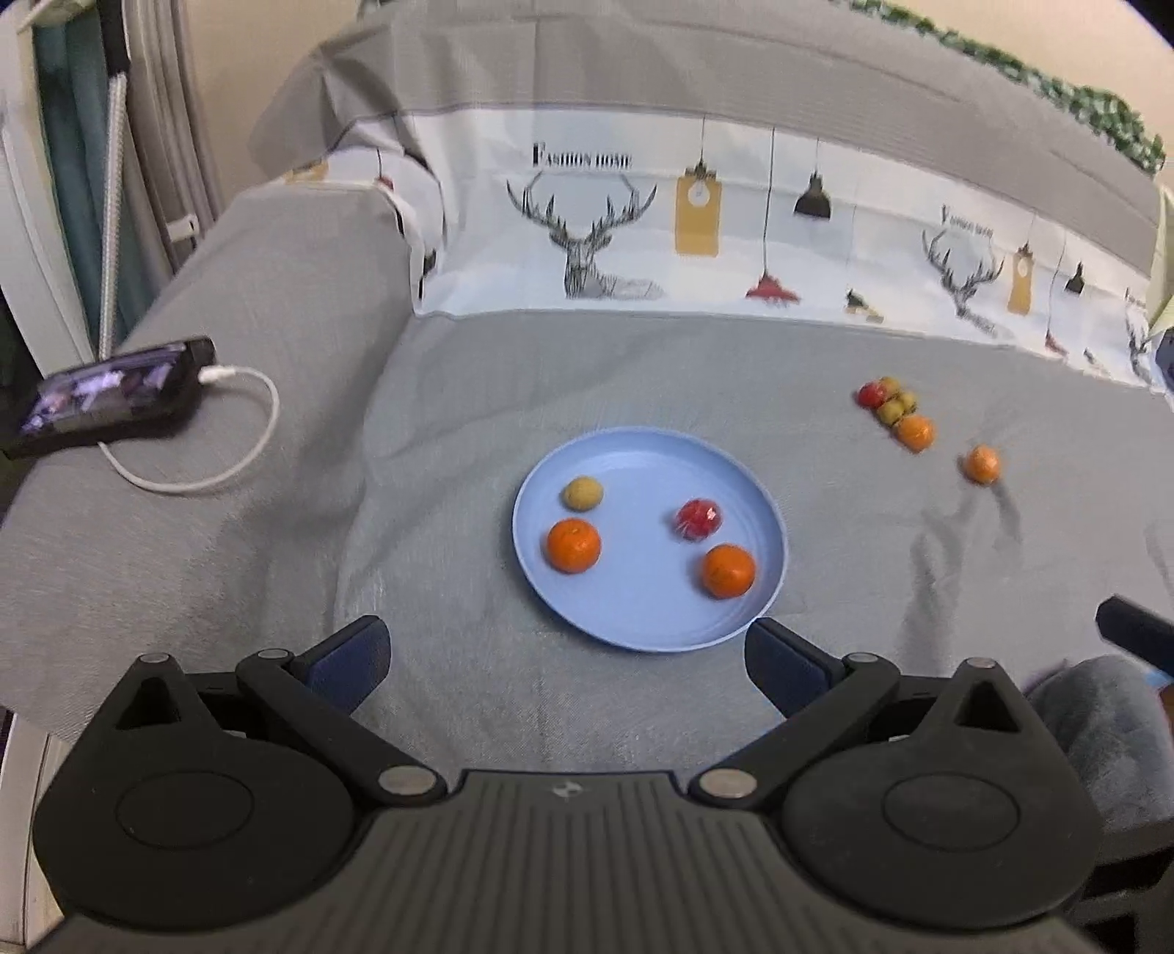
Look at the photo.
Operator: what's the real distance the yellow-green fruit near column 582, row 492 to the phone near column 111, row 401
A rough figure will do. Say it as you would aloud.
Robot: thirty-three centimetres
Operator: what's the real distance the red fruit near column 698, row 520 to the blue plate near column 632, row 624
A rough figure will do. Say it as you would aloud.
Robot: nine centimetres
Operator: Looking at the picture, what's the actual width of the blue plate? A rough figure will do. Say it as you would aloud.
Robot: twenty centimetres
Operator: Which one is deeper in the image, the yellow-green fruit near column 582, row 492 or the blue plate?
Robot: the yellow-green fruit
